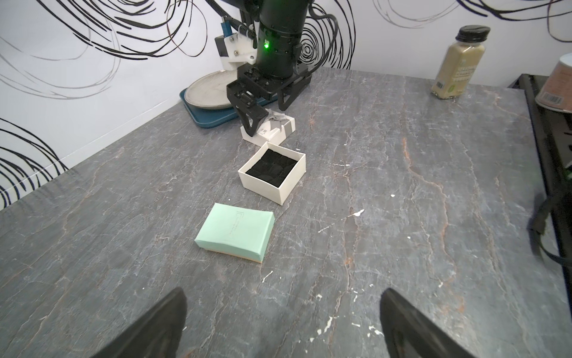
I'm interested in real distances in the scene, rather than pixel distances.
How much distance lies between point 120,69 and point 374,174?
570 millimetres

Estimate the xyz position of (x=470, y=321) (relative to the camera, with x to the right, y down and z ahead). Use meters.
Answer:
(0.165, 0.117, 0.177)

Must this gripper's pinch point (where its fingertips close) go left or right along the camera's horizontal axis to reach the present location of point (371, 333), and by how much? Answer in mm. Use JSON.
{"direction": "right", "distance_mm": 78}

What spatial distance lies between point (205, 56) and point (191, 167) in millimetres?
409

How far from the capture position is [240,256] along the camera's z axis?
0.762 feet

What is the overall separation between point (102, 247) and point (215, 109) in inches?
12.18

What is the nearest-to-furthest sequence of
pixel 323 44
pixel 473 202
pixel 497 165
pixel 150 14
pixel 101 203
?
1. pixel 473 202
2. pixel 497 165
3. pixel 101 203
4. pixel 150 14
5. pixel 323 44

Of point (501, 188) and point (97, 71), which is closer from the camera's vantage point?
point (501, 188)

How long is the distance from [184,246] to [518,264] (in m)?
0.368

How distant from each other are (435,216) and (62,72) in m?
0.665

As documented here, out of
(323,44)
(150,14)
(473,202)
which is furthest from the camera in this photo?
(323,44)

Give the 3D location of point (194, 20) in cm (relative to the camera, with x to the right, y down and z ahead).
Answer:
(-24.4, -40.6, 54.5)

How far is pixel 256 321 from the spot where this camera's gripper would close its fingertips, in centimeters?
13.0

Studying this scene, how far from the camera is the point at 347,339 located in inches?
7.03

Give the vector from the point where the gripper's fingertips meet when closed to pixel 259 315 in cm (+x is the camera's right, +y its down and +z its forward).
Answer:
(-2.5, 7.5, 10.3)

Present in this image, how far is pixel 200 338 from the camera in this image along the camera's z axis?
0.192 meters

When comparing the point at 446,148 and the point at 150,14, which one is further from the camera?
the point at 150,14

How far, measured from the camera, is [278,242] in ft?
0.808

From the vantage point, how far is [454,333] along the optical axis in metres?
0.174

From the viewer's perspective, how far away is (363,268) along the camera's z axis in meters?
0.216

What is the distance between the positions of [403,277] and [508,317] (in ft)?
0.273

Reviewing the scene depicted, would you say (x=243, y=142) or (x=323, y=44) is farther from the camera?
(x=323, y=44)

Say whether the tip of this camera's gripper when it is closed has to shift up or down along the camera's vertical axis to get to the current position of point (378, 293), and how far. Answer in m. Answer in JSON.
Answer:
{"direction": "down", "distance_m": 0.055}

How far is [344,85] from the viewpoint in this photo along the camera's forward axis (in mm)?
494

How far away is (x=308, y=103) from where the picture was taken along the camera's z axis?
456 millimetres

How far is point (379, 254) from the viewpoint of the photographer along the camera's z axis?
22.4cm

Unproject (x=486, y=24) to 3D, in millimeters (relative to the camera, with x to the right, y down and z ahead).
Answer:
(415, -299, 411)
